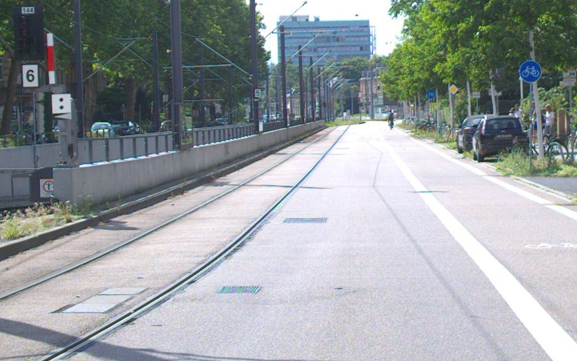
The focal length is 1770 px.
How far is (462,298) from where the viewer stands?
14787 millimetres

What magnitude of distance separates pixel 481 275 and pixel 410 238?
6016mm

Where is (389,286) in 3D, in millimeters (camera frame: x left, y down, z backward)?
(-897, 941, -15755)

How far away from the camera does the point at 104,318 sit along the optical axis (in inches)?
530

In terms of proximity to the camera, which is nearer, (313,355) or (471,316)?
(313,355)

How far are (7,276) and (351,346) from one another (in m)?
6.78

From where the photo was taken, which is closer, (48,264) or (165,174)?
(48,264)

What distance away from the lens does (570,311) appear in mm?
13766

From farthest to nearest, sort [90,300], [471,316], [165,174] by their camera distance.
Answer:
[165,174] → [90,300] → [471,316]

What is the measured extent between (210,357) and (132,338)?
1193mm

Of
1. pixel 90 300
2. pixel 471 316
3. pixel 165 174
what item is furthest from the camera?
pixel 165 174

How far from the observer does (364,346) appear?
38.6 feet

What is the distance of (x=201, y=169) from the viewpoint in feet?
150

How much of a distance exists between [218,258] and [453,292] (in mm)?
4474

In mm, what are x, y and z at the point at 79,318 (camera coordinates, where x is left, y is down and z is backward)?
(1565, 1029, -13359)

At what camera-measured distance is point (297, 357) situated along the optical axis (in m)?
11.2

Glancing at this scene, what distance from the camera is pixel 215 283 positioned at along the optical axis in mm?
16197

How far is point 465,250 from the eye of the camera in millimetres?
20113

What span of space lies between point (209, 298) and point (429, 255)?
5118 mm

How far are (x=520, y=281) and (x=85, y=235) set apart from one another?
884 cm

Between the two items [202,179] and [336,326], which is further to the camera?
[202,179]

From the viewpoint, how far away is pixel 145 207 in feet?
100

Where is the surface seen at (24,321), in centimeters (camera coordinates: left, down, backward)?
(198, 105, -1335)
